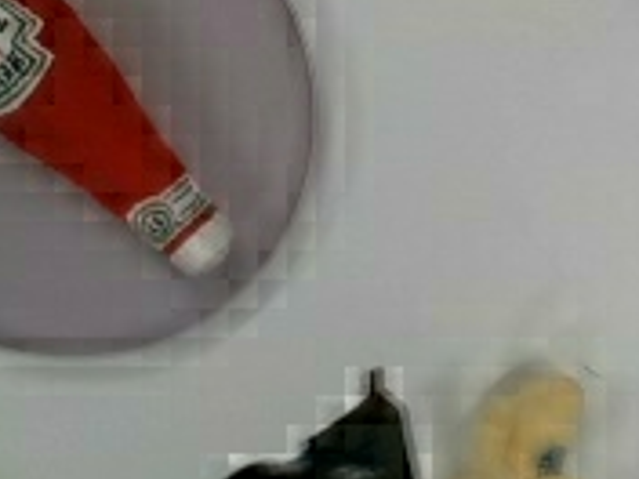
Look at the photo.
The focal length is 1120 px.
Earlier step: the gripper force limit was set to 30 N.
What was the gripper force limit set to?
The gripper force limit was set to 30 N.
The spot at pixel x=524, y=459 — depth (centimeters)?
57.7 cm
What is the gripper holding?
Nothing that can be seen
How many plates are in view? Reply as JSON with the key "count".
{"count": 1}
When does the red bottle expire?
Can't tell from the photo
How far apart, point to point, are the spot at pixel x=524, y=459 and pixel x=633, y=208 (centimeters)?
14.2 cm
